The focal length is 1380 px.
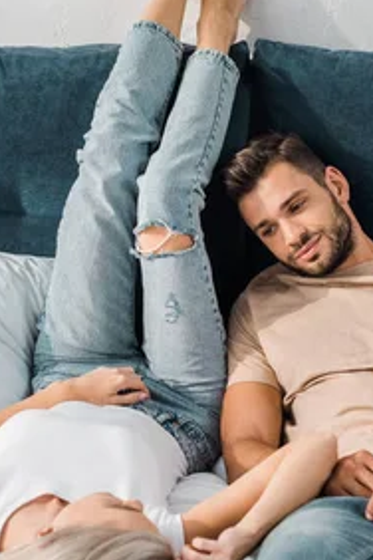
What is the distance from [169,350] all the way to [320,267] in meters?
0.29

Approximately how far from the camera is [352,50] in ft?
8.42

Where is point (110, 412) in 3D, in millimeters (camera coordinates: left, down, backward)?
(120, 209, -2189)

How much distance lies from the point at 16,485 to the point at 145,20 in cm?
95

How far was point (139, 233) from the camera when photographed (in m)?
2.38

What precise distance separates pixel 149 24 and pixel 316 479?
95 centimetres

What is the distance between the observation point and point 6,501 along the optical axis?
1987mm

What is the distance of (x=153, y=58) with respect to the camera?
2.49 m

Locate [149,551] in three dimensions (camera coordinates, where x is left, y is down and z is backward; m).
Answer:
(0.05, 0.34, -1.72)

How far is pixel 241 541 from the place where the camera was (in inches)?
74.1

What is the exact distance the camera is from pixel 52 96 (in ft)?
8.24

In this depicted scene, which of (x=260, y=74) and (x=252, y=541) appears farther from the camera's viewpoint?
(x=260, y=74)

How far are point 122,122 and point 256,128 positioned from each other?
10.7 inches

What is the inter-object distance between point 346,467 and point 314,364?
0.28 metres

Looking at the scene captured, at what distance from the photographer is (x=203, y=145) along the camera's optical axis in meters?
2.41

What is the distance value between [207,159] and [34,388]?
1.63 ft

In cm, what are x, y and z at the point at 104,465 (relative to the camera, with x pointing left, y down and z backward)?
(12, 27, -205)

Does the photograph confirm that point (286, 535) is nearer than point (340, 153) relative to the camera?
Yes

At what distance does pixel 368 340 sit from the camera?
7.41ft

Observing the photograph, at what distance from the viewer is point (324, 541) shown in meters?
1.81

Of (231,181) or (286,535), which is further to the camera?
(231,181)
